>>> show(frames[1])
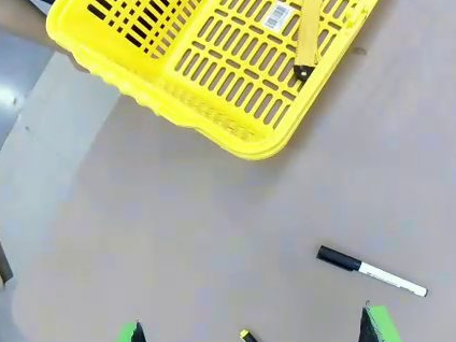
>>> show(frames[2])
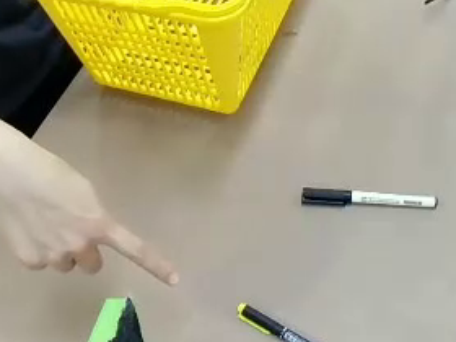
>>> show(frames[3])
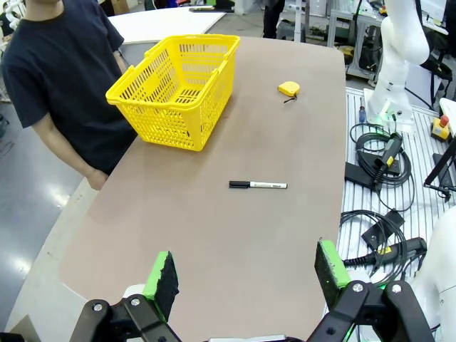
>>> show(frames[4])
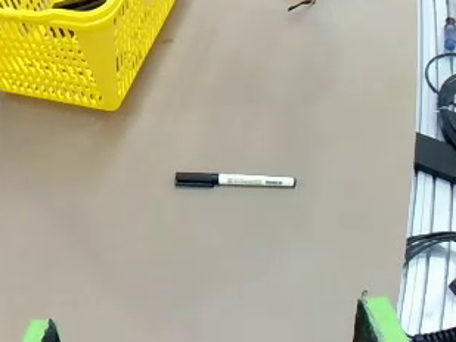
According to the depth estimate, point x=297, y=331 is 50.9 cm from the camera.
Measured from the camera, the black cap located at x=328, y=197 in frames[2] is 58.5 cm away.
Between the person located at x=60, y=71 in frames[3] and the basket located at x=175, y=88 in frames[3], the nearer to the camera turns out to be the person.
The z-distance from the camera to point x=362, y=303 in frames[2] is 52.6 cm.
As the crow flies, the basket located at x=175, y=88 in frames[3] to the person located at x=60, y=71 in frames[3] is 38.6 cm.
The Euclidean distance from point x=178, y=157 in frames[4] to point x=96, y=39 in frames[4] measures 17.3 cm.
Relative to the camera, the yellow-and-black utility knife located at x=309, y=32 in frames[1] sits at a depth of 43.9 cm.
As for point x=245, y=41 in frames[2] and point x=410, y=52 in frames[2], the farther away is point x=410, y=52 in frames[2].
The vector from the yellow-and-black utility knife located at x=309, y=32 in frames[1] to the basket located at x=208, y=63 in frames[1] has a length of 13.2 cm.
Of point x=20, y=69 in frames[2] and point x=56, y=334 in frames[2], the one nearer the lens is point x=56, y=334 in frames[2].
